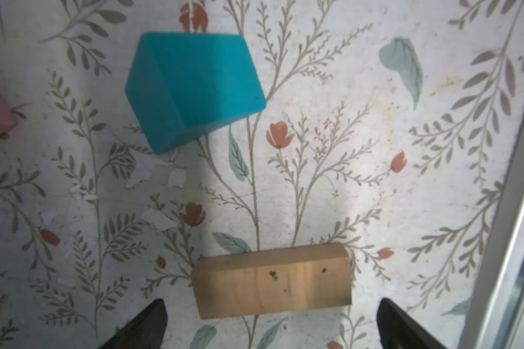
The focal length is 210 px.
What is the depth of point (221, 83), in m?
0.08
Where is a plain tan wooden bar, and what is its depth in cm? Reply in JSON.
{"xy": [295, 278], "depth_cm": 10.0}
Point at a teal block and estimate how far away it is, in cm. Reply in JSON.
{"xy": [193, 88], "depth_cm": 7.3}
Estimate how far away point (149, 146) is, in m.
0.10
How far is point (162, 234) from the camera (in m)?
0.11
